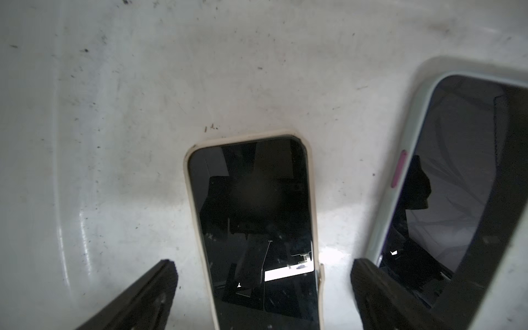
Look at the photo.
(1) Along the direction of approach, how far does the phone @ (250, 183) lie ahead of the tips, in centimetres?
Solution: 3.6
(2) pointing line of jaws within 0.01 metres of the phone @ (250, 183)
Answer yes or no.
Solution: No.
